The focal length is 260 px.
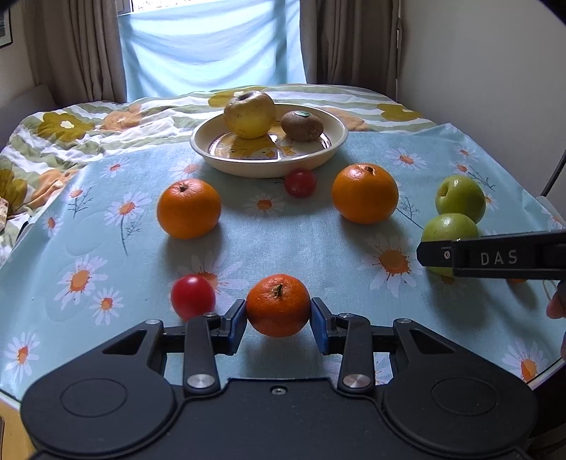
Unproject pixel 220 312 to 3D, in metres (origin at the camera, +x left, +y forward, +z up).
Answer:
(0.042, 0.182, -0.048)

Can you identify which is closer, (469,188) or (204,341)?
(204,341)

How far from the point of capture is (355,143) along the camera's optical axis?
1.153 ft

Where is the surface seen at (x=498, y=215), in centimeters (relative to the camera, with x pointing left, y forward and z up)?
(-27.7, 24.5, 3.8)

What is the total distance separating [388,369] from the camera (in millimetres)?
145

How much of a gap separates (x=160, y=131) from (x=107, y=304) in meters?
0.896

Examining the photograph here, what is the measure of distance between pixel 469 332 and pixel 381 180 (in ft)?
0.478

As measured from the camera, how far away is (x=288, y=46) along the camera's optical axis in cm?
127.2

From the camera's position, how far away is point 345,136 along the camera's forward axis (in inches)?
11.27

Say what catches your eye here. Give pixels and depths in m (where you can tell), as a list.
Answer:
- dish (212,155)
- kiwi (302,126): 0.316 m
- mandarin (278,305): 0.135 m

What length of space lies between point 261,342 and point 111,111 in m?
1.511

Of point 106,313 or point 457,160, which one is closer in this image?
point 106,313

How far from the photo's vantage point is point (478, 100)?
0.684 meters

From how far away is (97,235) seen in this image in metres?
0.241

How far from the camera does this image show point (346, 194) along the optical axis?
0.710 feet

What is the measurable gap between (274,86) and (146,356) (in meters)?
1.321

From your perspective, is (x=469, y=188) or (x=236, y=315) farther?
(x=469, y=188)

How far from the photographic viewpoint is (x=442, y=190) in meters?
0.224
